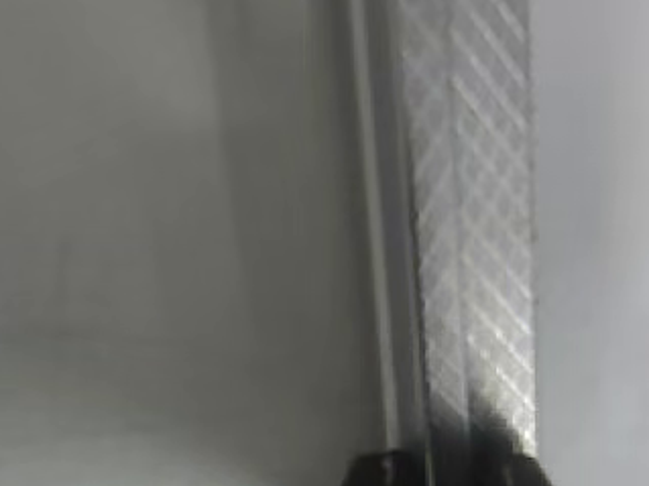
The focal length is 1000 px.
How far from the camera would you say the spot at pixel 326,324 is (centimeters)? 11.6cm
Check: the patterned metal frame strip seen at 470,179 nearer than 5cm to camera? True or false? False
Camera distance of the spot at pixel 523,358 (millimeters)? 113mm
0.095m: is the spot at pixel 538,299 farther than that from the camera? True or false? True
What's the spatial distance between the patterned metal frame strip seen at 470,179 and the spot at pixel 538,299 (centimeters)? 2.4cm
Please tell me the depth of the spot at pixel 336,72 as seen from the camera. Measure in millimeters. 107mm
